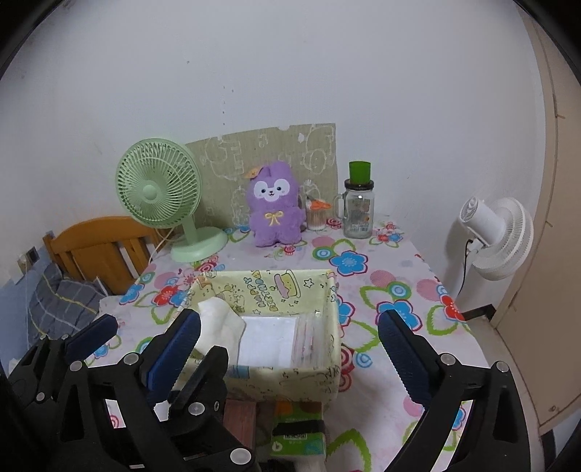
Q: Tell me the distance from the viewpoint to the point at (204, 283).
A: Roughly 31.1 centimeters.
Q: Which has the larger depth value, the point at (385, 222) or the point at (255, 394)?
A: The point at (385, 222).
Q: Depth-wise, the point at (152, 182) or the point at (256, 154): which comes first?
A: The point at (152, 182).
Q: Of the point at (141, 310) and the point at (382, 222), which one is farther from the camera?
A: The point at (382, 222).
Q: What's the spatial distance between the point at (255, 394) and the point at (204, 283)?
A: Roughly 17.4 centimeters.
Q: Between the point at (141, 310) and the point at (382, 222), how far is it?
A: Roughly 66.2 centimeters.
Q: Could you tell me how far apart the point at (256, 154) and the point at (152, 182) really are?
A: Roughly 30.0 centimeters.
